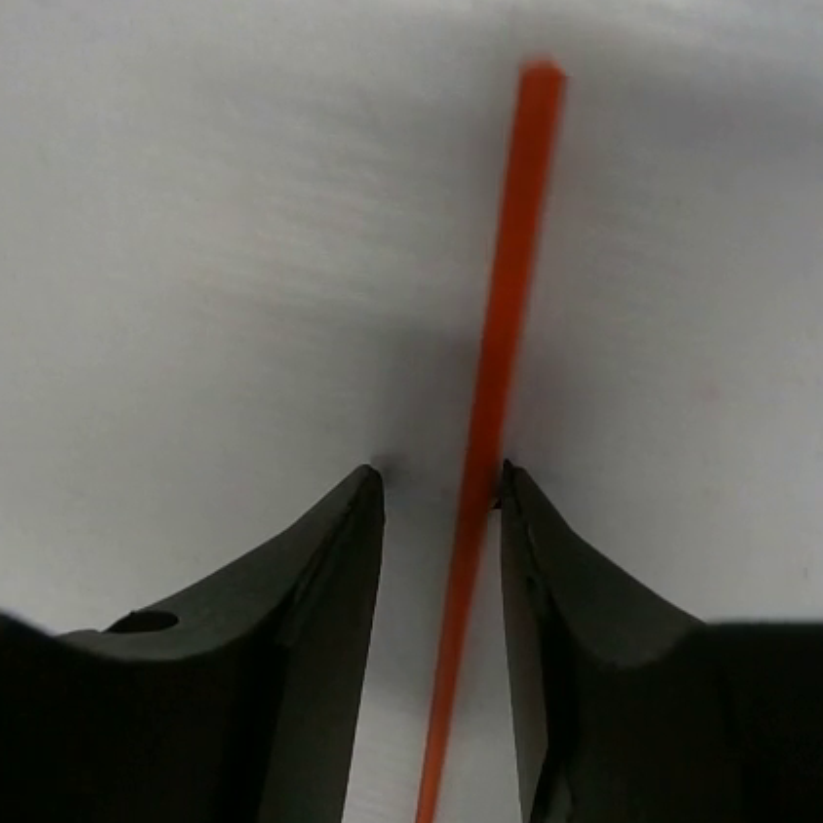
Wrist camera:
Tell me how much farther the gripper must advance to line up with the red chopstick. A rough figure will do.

around 1 inch

